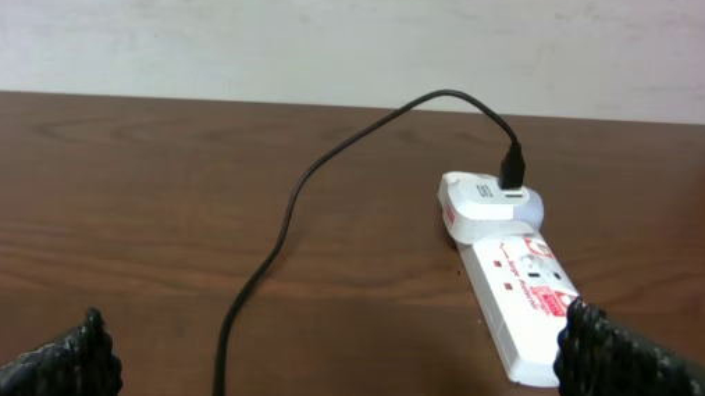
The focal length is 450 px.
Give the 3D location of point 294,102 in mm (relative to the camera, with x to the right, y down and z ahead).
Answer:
(-79, -129, 602)

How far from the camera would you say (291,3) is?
0.534 metres

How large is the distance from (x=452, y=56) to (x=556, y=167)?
0.625 feet

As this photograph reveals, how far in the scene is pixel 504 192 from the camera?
1.114ft

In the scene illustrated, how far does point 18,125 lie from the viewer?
1.636 ft

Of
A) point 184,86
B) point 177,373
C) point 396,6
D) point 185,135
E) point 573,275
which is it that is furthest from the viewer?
point 184,86

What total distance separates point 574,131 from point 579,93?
6.0 centimetres

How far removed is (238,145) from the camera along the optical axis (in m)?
0.498

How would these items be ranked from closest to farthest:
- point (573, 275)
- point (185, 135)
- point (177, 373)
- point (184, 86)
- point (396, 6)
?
1. point (177, 373)
2. point (573, 275)
3. point (185, 135)
4. point (396, 6)
5. point (184, 86)

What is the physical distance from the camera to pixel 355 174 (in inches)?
18.14

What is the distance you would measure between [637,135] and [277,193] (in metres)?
0.481

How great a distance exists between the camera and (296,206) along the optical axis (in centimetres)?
40.8

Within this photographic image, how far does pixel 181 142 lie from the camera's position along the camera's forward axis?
0.492 m

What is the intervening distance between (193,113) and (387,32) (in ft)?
0.857

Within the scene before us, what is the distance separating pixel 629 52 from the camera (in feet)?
1.934

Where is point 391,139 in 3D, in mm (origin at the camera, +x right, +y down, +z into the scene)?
(45, -69, 535)

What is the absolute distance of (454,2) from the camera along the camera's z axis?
54.5cm

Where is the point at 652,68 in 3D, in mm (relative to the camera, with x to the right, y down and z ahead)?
(390, -168, 603)

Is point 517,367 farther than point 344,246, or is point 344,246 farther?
point 344,246

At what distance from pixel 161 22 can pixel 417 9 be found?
312 mm

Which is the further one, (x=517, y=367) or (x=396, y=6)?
(x=396, y=6)

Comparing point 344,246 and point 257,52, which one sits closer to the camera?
point 344,246

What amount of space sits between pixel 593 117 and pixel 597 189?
20.9cm
